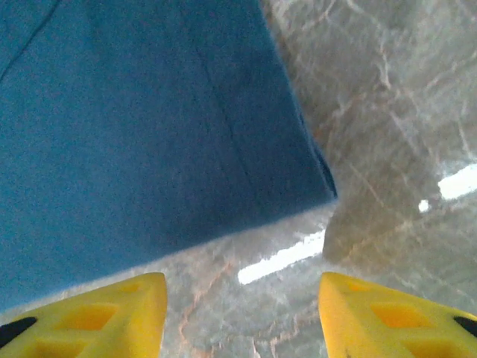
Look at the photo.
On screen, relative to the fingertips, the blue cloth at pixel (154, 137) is higher.
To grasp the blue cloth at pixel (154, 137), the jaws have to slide left.
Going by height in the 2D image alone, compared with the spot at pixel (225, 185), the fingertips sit lower.
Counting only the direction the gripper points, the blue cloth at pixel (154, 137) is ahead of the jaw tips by 27 millimetres.
